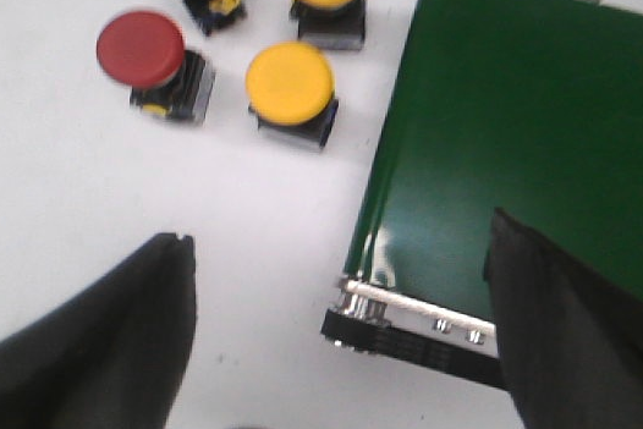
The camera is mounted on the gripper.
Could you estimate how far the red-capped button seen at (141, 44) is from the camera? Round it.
approximately 27 cm
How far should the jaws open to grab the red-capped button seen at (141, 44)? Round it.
approximately 4 cm
